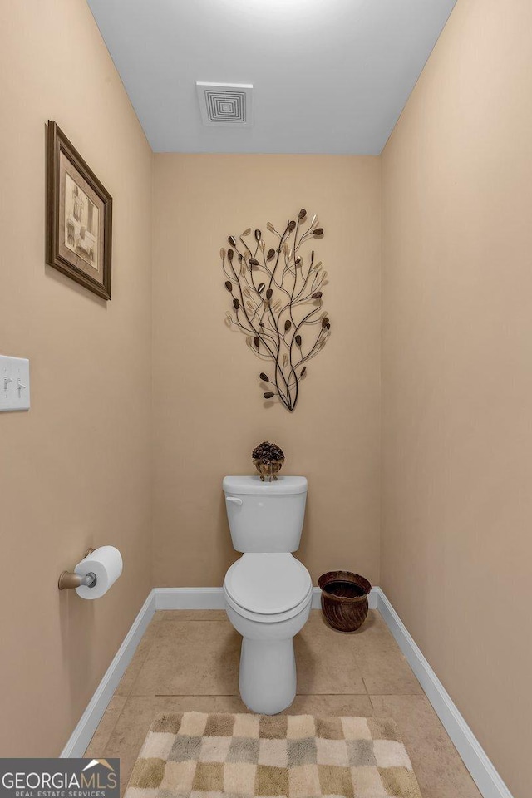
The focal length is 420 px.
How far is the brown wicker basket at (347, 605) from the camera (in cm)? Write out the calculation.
Opposite edges: (344, 571), (344, 632)
Real size ≈ 29.7 cm
Size in the image = 632 - 571 = 61 px
Depth = focal length × real size / size in the image = 420 × 29.7 / 61 = 204.5 cm
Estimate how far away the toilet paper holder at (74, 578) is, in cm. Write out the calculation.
Opposite edges: (90, 548), (90, 587)
Real size ≈ 11.1 cm
Size in the image = 587 - 548 = 39 px
Depth = focal length × real size / size in the image = 420 × 11.1 / 39 = 119.5 cm
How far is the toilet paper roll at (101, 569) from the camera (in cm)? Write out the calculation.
Opposite edges: (98, 547), (98, 598)
Real size ≈ 14.9 cm
Size in the image = 598 - 547 = 51 px
Depth = focal length × real size / size in the image = 420 × 14.9 / 51 = 122.7 cm
